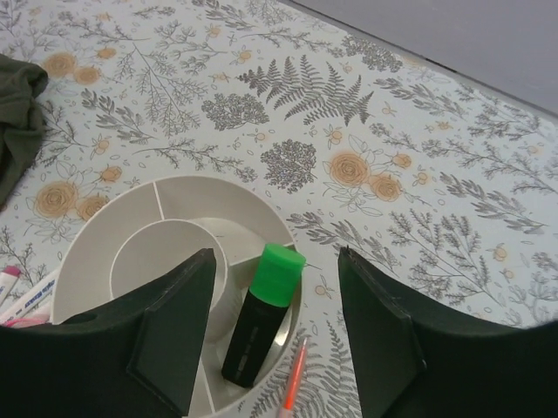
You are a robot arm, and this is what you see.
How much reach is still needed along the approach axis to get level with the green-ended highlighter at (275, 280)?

16mm

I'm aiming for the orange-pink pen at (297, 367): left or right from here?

right

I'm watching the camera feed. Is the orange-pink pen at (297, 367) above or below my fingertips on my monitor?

below

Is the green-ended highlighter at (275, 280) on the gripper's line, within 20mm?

no

